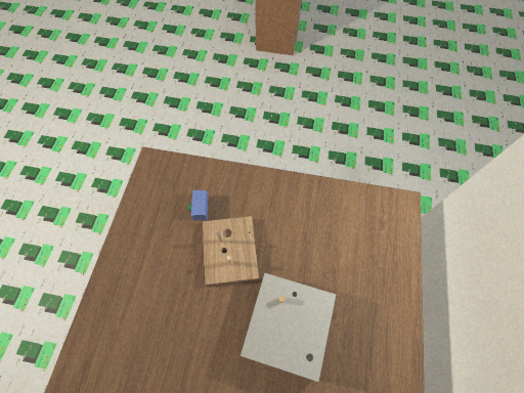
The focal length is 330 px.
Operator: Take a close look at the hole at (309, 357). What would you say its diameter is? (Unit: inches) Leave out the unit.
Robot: 0.6
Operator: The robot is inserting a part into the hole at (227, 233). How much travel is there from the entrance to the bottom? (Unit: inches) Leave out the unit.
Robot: 0.4
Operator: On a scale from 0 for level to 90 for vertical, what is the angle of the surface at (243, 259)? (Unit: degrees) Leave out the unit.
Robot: 0
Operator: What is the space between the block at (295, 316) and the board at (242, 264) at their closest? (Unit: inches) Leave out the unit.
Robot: 0.4
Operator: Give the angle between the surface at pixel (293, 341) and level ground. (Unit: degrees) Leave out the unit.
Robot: 0
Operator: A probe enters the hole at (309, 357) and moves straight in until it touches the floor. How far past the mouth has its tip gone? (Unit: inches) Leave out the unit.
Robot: 0.4
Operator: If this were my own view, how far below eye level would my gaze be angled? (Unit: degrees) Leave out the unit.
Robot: 65
